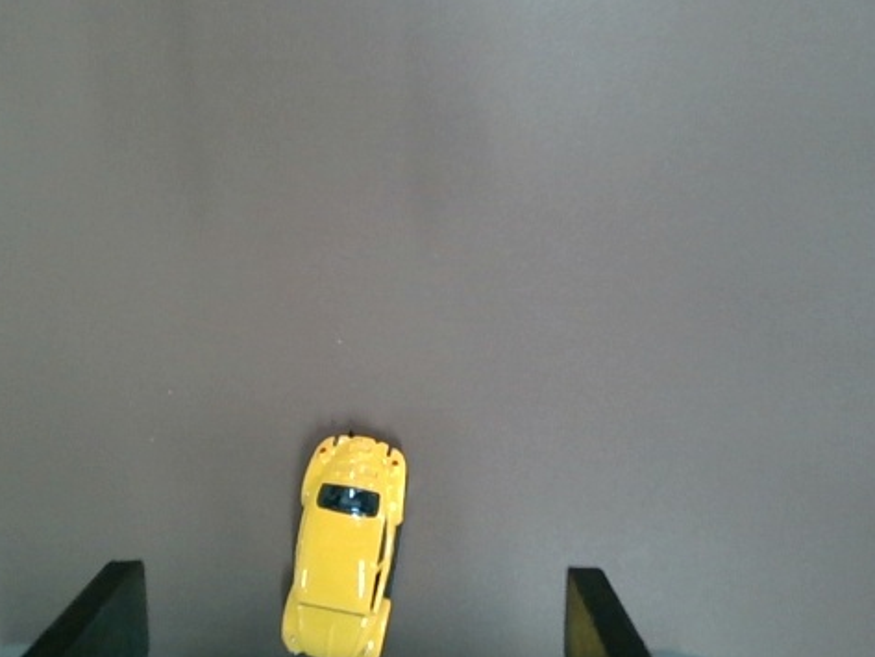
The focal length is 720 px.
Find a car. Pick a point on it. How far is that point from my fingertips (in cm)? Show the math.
Where the fingertips would meet: pixel (362, 581), depth ~ 16.4 cm
Car: pixel (348, 552), depth ~ 30.4 cm
Forward = object depth - fingertip depth = 30.4 - 16.4 = 14.0 cm
Right of the fingertips ~ -1.5 cm
Down from the fingertips ~ 3.8 cm
Distance = sqrt(forward**2 + right**2 + down**2) = sqrt(14.0**2 + (-1.5)**2 + 3.8**2) = 14.6 cm
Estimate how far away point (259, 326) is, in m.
0.330
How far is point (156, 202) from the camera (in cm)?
32.6
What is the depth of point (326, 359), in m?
0.330
